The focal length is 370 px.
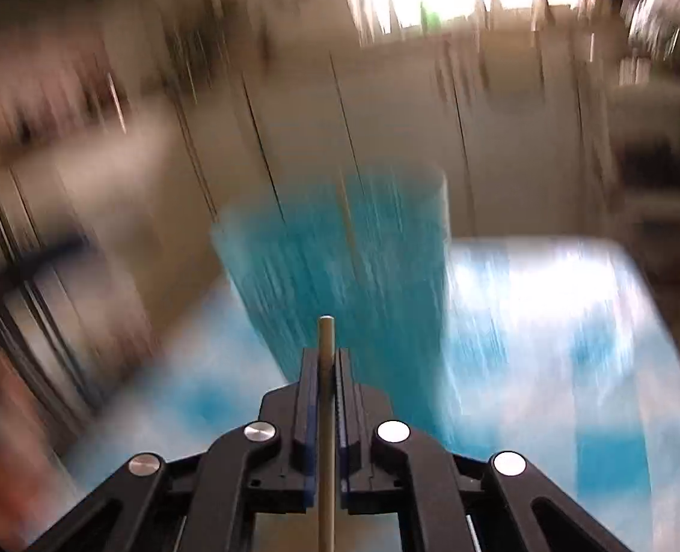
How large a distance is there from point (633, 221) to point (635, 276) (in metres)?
0.573

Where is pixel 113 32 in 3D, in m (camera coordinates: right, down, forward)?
(-1.248, -1.359, 1.434)

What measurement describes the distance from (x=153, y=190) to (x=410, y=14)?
4.418ft

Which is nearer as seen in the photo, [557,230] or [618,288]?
[618,288]

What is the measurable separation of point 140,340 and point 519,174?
1.245 m

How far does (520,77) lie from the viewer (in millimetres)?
770

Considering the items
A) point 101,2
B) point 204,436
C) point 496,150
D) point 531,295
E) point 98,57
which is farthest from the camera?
point 98,57

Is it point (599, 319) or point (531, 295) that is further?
point (531, 295)

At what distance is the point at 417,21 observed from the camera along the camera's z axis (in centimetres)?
132.8

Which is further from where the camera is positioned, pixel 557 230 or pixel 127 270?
pixel 127 270

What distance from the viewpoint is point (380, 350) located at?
196 mm

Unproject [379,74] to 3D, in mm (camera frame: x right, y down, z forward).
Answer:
(125, -618, 1016)

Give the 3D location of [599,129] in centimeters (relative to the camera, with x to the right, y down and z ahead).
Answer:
(64.3, -35.6, 69.5)

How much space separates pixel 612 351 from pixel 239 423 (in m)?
0.334

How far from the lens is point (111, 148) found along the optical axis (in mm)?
1125

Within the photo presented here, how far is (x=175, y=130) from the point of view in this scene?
138.3cm

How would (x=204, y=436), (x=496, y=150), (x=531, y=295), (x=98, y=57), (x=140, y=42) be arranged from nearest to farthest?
(x=204, y=436) → (x=531, y=295) → (x=496, y=150) → (x=98, y=57) → (x=140, y=42)

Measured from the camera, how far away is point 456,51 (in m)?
0.880

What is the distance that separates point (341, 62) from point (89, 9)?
140.1 cm

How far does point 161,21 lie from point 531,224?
7.090 ft

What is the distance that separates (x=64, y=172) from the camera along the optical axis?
3.184 ft

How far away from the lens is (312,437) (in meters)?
0.082

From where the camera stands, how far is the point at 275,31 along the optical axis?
5.036 feet
